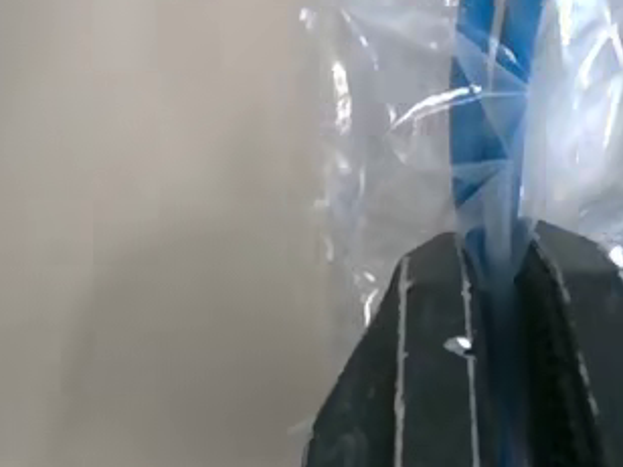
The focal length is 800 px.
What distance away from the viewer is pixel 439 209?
0.321ft

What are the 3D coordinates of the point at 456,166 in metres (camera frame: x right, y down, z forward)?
(0.017, -0.008, 0.095)

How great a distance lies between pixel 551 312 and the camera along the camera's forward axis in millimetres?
72

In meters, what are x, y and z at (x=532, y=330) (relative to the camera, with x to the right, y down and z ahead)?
(0.022, 0.009, 0.077)

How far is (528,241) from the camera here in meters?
0.082

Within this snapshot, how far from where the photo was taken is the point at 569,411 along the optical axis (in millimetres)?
65

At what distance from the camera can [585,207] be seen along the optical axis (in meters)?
0.108

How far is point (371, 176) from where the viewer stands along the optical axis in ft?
0.348

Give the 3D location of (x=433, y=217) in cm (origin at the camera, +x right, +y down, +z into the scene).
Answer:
(1.5, -0.2, 9.9)

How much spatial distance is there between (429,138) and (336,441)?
4.9cm

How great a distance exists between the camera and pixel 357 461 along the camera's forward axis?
0.062 metres

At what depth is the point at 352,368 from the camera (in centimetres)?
6.9

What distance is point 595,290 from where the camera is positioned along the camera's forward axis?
0.072 m
